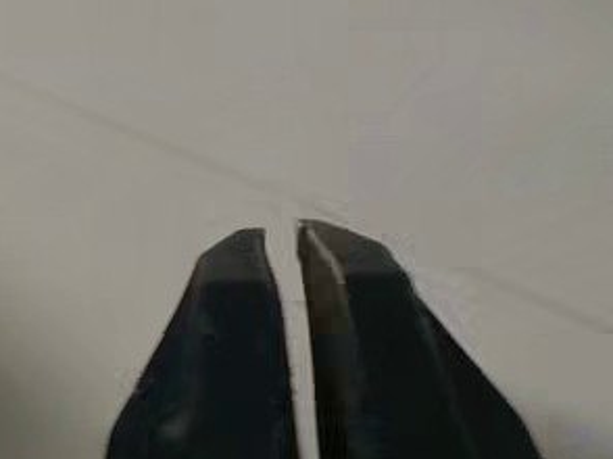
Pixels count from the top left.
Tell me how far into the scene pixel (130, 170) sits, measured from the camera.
19.8 cm.
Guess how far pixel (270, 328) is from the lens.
7.4 cm.
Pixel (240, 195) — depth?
19.2 cm.
